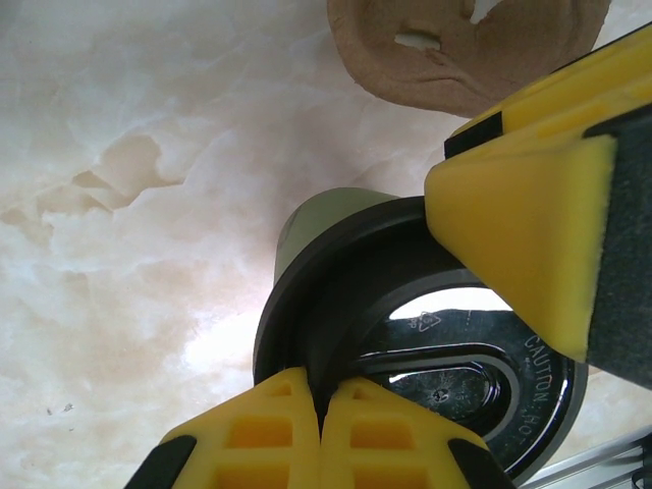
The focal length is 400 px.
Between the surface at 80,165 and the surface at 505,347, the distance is 178 mm.
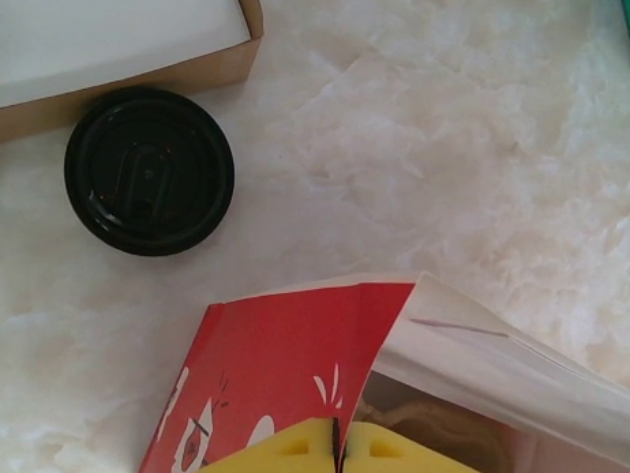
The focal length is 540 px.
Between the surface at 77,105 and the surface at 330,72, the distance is 163 mm.
